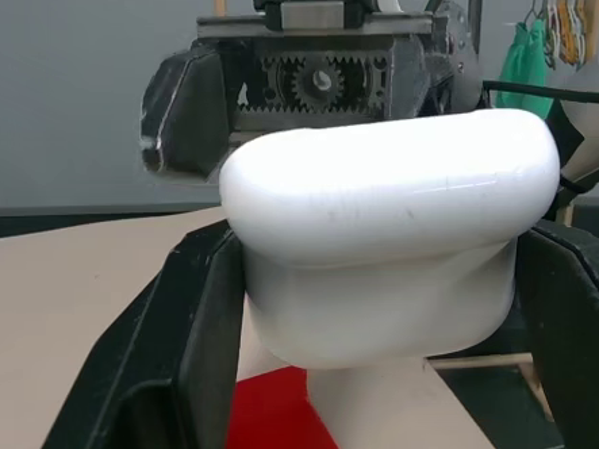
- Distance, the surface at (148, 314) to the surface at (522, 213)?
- 55mm.
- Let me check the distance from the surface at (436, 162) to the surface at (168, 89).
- 89mm.
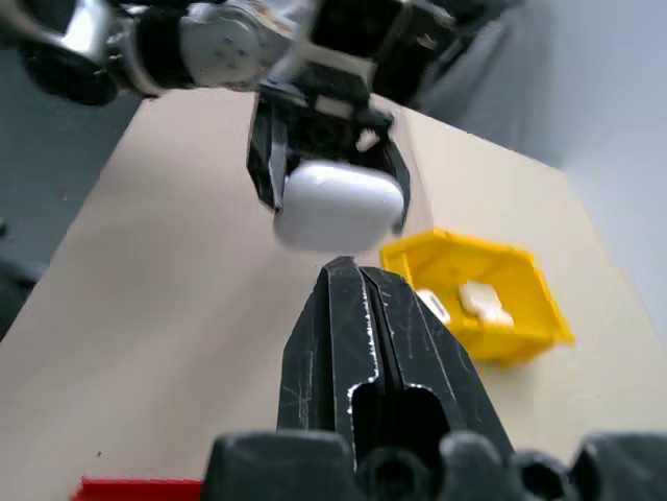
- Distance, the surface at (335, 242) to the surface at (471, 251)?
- 302mm.
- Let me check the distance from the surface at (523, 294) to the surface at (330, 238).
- 384mm.
